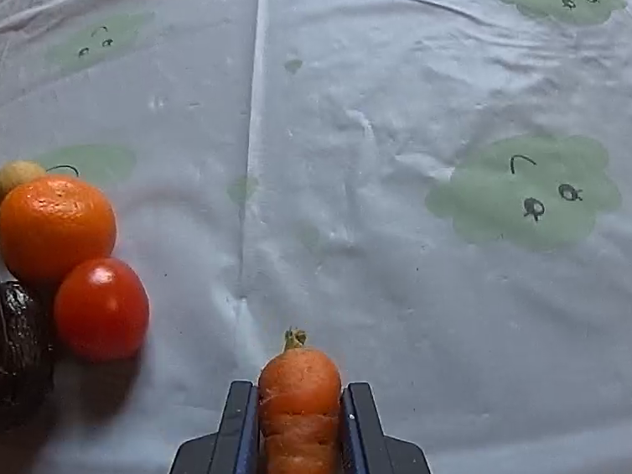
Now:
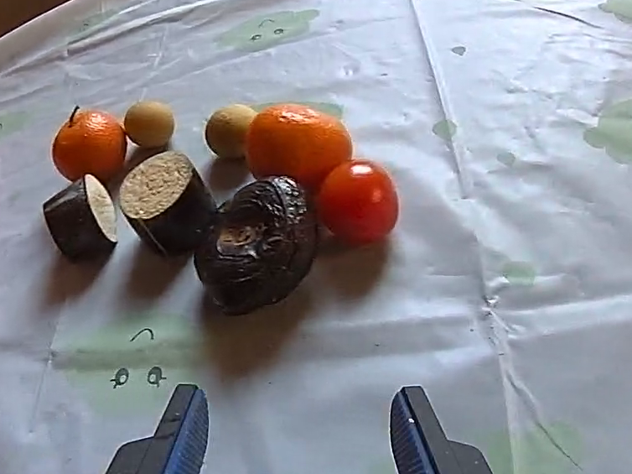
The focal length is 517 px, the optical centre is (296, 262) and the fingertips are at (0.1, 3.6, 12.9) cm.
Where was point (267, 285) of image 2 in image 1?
out of view
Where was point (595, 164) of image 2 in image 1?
[431, 245]
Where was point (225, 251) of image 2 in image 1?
out of view
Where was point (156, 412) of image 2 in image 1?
out of view
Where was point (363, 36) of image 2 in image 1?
[188, 49]
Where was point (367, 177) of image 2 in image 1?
[104, 285]
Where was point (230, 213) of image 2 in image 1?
out of view
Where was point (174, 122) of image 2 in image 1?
out of view
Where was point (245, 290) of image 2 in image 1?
out of view
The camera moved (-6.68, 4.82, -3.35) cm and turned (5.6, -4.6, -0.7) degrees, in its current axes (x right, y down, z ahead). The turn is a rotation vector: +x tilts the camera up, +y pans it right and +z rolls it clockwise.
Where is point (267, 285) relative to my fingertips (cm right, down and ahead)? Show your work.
Match in image 1: out of view, so can't triangulate
Depth ≈ 15.9 cm
Right of the camera = (x - centre x) * depth / focal length = (267 - 296) * 15.9 / 517 = -0.9 cm
Down from the camera = (y - centre y) * depth / focal length = (285 - 262) * 15.9 / 517 = 0.7 cm
Offset = (right, down, depth) - fingertips = (-0.9, 0.7, 15.9) - (0.1, 3.6, 12.9) = (-1.0, -2.9, 3.0) cm
Would the fingertips close on that exact spot? no
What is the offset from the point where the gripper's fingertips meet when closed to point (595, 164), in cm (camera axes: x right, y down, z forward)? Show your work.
Match in image 1: (431, 245)
Lens distortion: too large to triangulate
Depth ≈ 17.5 cm
Right of the camera ≈ 11.7 cm
Down from the camera ≈ -3.9 cm
Offset = (right, down, depth) - fingertips = (11.7, -3.9, 17.5) - (0.1, 3.6, 12.9) = (11.6, -7.5, 4.6) cm
Would the fingertips close on that exact spot? no
